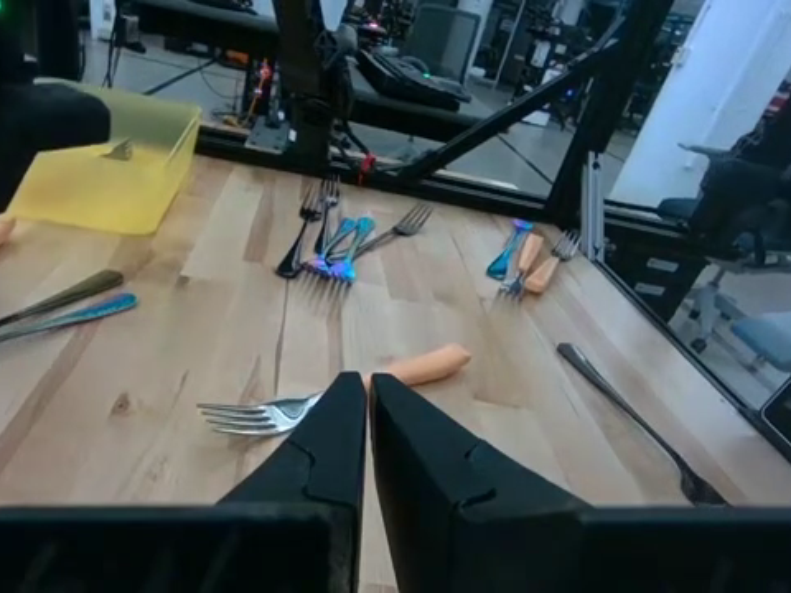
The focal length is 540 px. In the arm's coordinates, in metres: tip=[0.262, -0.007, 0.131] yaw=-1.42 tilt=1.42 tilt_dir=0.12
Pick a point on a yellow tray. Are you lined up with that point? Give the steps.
Yellow tray: at (104, 186)
Going straight down, the gripper lands: below the picture
Offset right in the picture ≈ -0.174 m
Offset up in the picture ≈ 0.345 m
Picture right, in the arm's axes = (cos(yaw), sin(yaw)) = (cos(-1.42), sin(-1.42)) = (0.150, -0.989)
Picture up, in the arm's axes = (-sin(yaw), cos(yaw)) = (0.989, 0.150)
Move = offset right × picture right + offset up × picture up = -0.174 × (0.150, -0.989) + 0.345 × (0.989, 0.150) = (0.315, 0.224) m
Target = tip + move = (0.262, -0.007) + (0.315, 0.224) = (0.577, 0.217) m
Length of the move = √(0.315² + 0.224²) = 0.387 m
Lined up (within 0.02 m)? 0.387 ≥ 0.02, so no
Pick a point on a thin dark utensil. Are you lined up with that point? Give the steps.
Thin dark utensil: at (694, 483)
Going straight down, the gripper lands: below the picture
Offset right in the picture ≈ 0.257 m
Offset up in the picture ≈ 0.149 m
Picture right, in the arm's axes = (cos(yaw), sin(yaw)) = (cos(-1.42), sin(-1.42)) = (0.150, -0.989)
Picture up, in the arm's axes = (-sin(yaw), cos(yaw)) = (0.989, 0.150)
Move = offset right × picture right + offset up × picture up = 0.257 × (0.150, -0.989) + 0.149 × (0.989, 0.150) = (0.186, -0.232) m
Target = tip + move = (0.262, -0.007) + (0.186, -0.232) = (0.448, -0.239) m
Length of the move = √(0.186² + (-0.232)²) = 0.297 m
Lined up (within 0.02 m)? 0.297 ≥ 0.02, so no
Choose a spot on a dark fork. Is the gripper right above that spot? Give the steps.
Dark fork: at (287, 270)
Going straight down, the gripper lands: below the picture
Offset right in the picture ≈ -0.013 m
Offset up in the picture ≈ 0.336 m
Picture right, in the arm's axes = (cos(yaw), sin(yaw)) = (cos(-1.42), sin(-1.42)) = (0.150, -0.989)
Picture up, in the arm's axes = (-sin(yaw), cos(yaw)) = (0.989, 0.150)
Move = offset right × picture right + offset up × picture up = -0.013 × (0.150, -0.989) + 0.336 × (0.989, 0.150) = (0.330, 0.063) m
Target = tip + move = (0.262, -0.007) + (0.330, 0.063) = (0.592, 0.056) m
Length of the move = √(0.330² + 0.063²) = 0.336 m
Lined up (within 0.02 m)? 0.336 ≥ 0.02, so no
